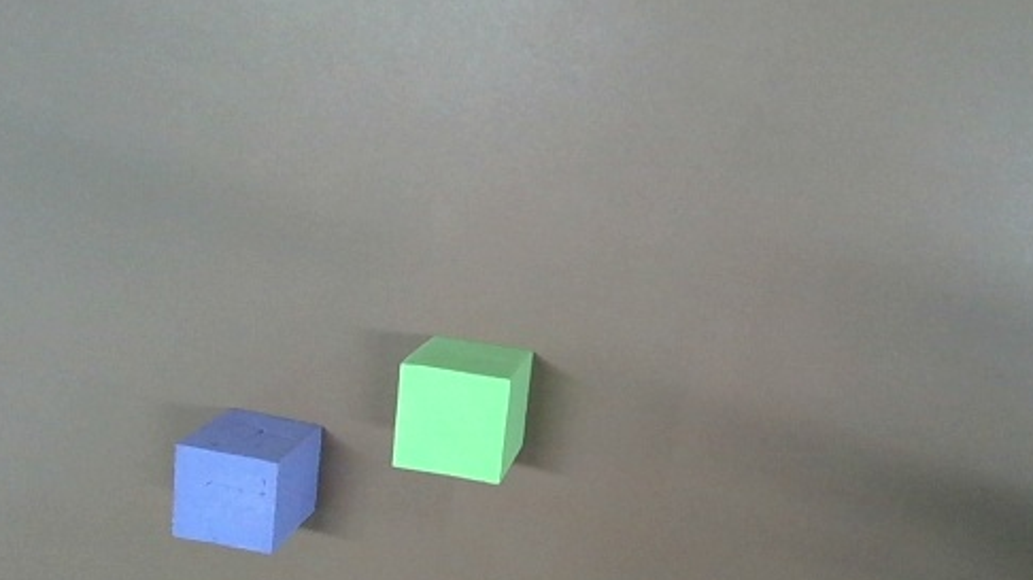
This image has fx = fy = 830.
If the green block near x=462, y=413 rolls and bumps the purple block near x=243, y=483, does the purple block near x=243, y=483 get pushed right or left as the camera sees it?
Left.
To check whether a tray fits between them, you run a ruler from the green block near x=462, y=413 toward the purple block near x=243, y=483. Which way in the picture does it point, left or right?
Left.
